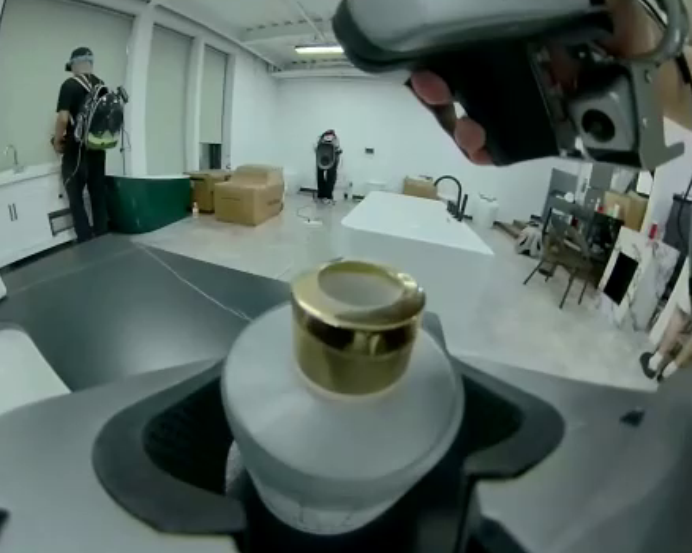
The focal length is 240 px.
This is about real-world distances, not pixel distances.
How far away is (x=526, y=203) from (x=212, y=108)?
21.281 ft

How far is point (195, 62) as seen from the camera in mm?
2313

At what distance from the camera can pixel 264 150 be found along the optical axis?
4.670m

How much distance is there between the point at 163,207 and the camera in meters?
2.277

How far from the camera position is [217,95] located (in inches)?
122.31

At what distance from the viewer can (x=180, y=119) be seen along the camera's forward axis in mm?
2680

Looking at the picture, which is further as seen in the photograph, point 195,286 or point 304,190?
point 304,190

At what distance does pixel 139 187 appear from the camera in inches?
73.84

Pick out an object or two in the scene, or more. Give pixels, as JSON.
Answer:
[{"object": "bottle", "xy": [337, 400]}, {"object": "person", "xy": [87, 146]}, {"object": "gold cap", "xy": [357, 329]}]

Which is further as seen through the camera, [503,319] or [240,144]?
[240,144]

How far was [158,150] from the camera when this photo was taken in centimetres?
255.1

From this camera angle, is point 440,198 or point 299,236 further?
point 440,198

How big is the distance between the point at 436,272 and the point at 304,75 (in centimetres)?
501.7

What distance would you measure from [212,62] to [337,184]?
11.091 ft

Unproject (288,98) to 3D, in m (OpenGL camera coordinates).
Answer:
(-1.289, 3.924, -4.329)

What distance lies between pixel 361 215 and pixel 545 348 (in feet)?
5.224

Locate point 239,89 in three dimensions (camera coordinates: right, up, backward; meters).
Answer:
(-1.956, 3.352, -3.299)

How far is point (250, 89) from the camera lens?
3535 mm
